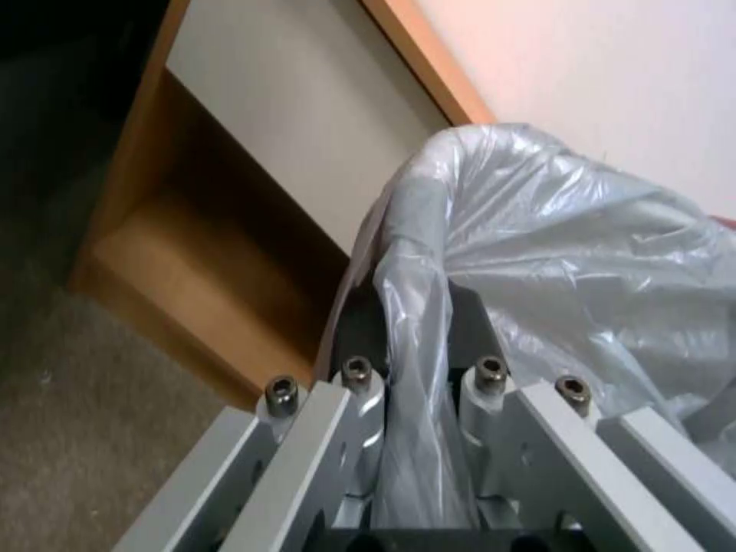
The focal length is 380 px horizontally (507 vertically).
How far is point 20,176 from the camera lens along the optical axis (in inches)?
18.29

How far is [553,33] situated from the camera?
58.7 centimetres

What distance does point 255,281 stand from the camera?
587 mm

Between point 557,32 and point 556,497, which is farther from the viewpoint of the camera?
point 557,32

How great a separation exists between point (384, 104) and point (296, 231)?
420mm

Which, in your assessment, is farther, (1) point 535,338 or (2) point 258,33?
(2) point 258,33

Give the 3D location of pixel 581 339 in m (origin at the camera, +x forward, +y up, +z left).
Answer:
(0.152, -0.020, -0.088)

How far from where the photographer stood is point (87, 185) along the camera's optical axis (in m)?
0.522

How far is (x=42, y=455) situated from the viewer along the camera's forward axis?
0.367 meters

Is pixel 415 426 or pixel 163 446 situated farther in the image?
pixel 163 446

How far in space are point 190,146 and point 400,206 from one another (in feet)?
1.838

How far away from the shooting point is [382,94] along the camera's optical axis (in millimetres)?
320

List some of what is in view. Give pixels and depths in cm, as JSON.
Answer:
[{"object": "crinkly translucent grey plastic bag", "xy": [583, 253], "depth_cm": 14.5}]

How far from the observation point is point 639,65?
1.962 ft

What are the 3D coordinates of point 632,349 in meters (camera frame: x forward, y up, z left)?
(0.154, -0.023, -0.110)

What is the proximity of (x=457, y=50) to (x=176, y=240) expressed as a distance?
0.483 metres

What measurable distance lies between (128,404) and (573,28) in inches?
29.32

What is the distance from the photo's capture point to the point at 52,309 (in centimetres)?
42.8
